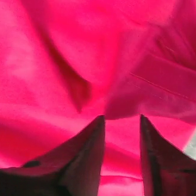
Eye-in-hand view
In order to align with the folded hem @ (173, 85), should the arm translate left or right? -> Right.
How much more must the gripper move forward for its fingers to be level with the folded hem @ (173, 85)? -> 0.011m.
